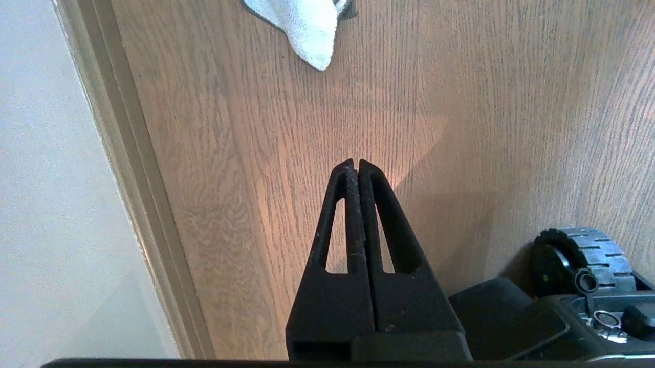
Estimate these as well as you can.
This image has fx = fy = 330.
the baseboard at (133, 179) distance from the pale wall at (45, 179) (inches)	5
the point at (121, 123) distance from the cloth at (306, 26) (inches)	10
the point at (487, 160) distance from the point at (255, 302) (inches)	18
